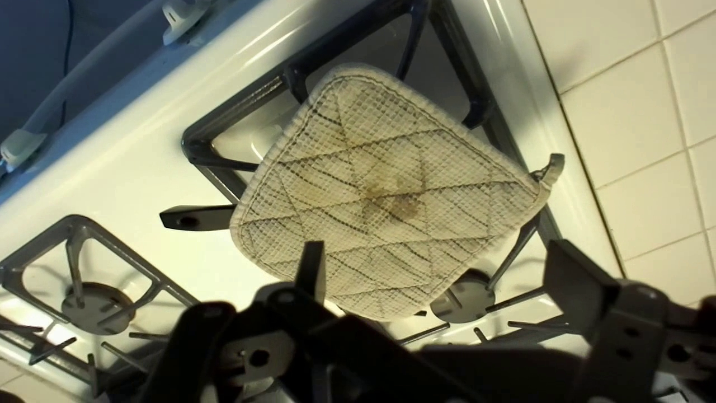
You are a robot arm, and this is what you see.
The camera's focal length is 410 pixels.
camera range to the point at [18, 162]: 43.6 cm
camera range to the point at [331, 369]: 9.3 cm
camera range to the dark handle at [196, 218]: 33.5 cm
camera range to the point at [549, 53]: 32.9 cm
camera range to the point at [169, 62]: 35.3 cm
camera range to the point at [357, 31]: 31.9 cm
